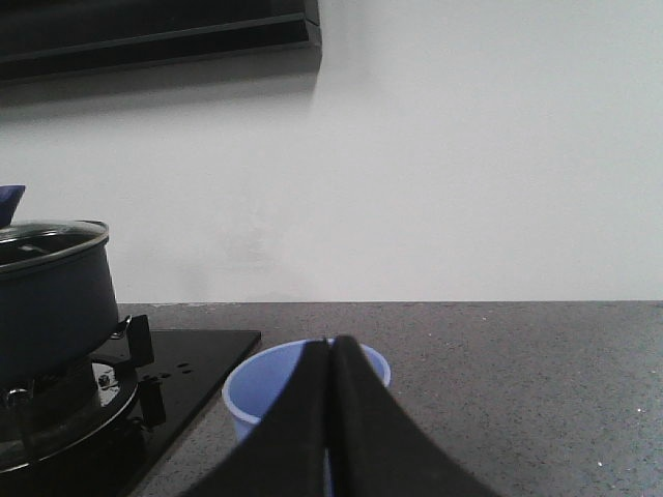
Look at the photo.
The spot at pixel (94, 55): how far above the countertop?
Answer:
315 mm
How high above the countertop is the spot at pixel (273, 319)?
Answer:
0 mm
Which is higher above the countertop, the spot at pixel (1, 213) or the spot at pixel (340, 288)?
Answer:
the spot at pixel (1, 213)
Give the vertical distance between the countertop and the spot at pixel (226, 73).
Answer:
286 mm
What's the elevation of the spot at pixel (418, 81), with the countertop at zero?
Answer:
256 mm
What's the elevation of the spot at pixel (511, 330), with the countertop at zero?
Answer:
0 mm
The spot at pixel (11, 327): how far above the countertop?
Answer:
110 mm
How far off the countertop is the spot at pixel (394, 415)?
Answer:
193 mm
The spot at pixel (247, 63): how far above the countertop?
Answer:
295 mm
